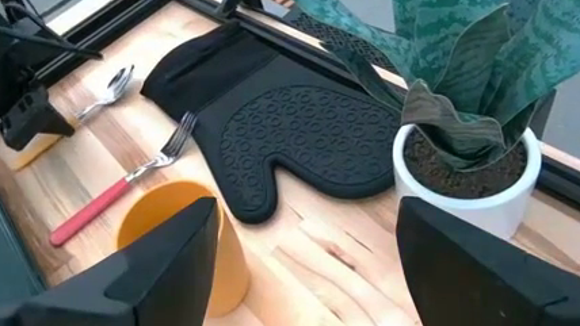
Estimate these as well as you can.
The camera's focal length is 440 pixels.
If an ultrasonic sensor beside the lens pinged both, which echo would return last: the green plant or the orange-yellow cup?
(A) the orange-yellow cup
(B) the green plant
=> A
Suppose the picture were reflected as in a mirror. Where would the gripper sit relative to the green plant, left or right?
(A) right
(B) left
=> A
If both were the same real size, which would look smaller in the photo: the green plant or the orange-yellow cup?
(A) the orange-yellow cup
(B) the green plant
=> A
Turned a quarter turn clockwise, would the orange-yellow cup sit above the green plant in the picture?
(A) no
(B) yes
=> B
